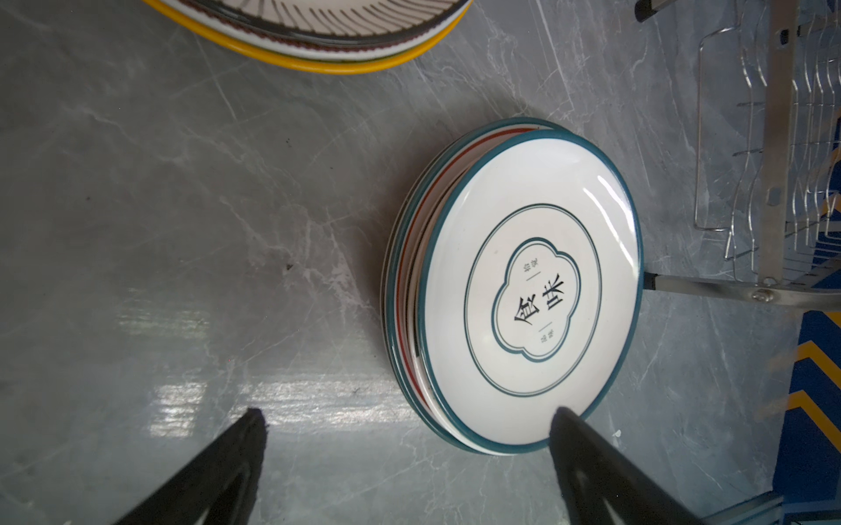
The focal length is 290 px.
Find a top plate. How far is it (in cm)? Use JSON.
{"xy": [532, 276], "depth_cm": 18.8}
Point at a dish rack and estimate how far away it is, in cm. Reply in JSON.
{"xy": [760, 199], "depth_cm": 38.9}
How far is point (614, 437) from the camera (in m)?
0.29
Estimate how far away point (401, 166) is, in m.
0.18
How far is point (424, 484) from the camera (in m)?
0.20
